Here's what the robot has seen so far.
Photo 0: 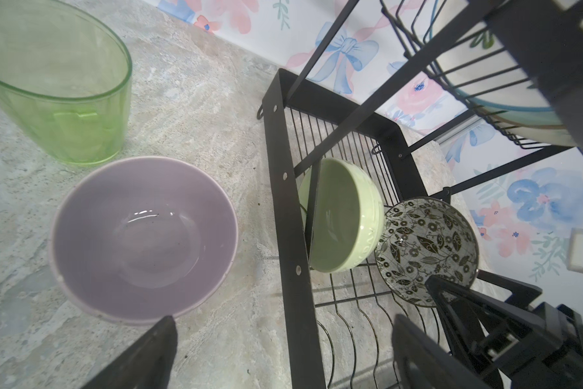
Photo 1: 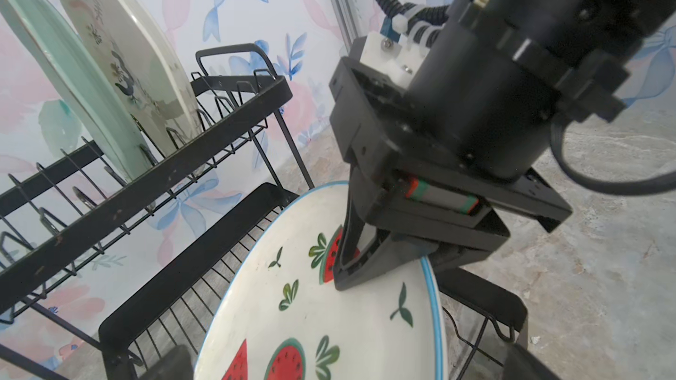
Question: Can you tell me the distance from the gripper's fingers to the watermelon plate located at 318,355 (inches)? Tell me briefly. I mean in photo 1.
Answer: Distance is 3.4 in.

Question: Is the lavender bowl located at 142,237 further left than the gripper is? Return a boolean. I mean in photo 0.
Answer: True

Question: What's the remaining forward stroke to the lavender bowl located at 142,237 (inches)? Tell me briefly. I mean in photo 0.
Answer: Close to 4.0 in.

